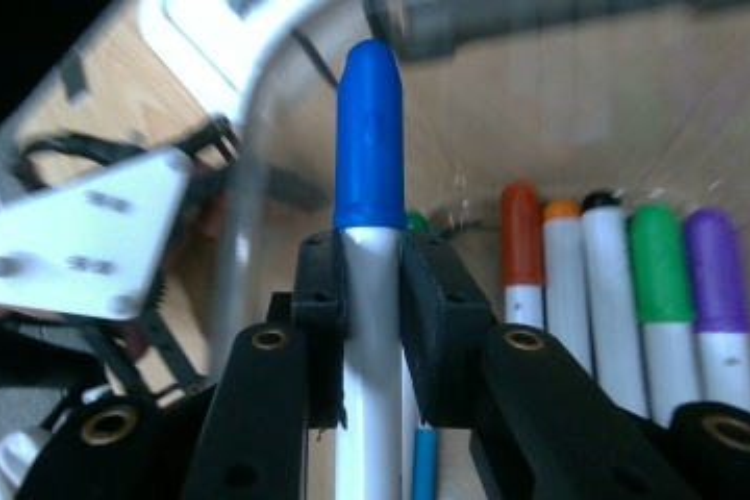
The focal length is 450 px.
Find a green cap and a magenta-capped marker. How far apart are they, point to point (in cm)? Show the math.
Green cap: at (657, 234), depth ~ 17.3 cm
Magenta-capped marker: at (711, 238), depth ~ 16.8 cm
Offset in the image plane ~ 1.7 cm
Depth offset = 17.3 - 16.8 = 0.5 cm
Distance = sqrt(offset in the image plane**2 + depth offset**2) = sqrt(1.7**2 + 0.5**2) = 1.8 cm
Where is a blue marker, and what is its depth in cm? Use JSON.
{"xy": [367, 215], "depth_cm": 9.9}
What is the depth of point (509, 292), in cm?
19.2
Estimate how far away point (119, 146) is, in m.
0.165
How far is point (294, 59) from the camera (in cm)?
13.0
